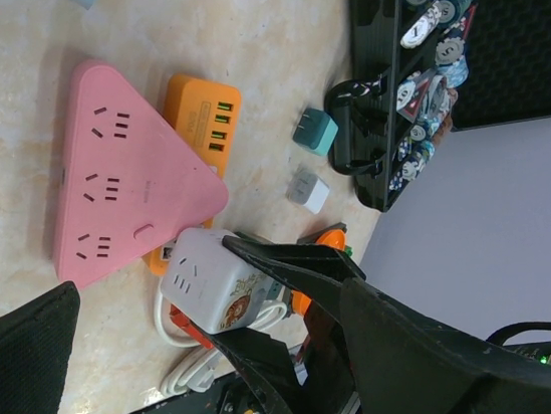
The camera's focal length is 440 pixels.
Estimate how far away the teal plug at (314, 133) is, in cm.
47.3
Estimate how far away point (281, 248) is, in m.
0.303
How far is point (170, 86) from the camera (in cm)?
32.2
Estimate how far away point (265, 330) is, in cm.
63.7
